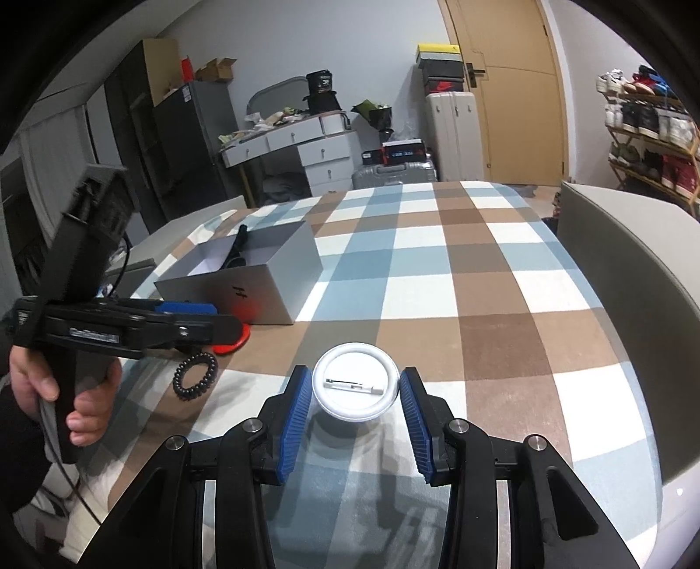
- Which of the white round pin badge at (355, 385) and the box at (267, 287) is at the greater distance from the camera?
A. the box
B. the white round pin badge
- A
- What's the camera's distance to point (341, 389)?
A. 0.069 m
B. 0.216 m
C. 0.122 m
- C
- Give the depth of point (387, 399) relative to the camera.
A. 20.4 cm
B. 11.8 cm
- B
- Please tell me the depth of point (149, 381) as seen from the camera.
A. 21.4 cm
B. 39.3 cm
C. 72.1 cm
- A
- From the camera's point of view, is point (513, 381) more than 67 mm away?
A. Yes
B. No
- A
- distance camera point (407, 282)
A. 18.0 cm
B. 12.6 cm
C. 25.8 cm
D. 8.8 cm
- C
